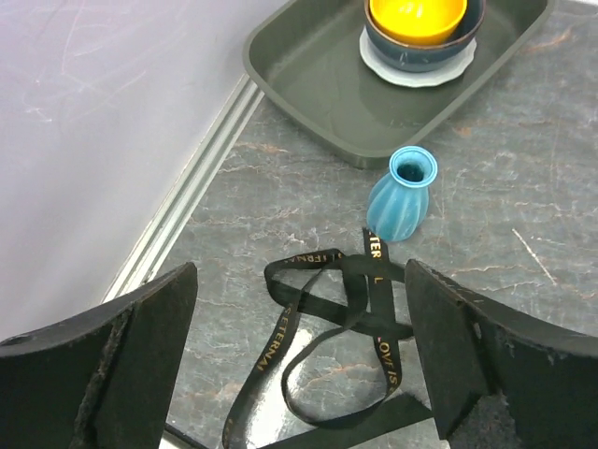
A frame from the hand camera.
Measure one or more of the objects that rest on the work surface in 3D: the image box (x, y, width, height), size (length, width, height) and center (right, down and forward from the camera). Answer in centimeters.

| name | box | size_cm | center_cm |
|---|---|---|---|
| blue vase | [366, 146, 72, 95] | [5.0, 4.7, 12.6] | [9.3, -1.8, 35.3] |

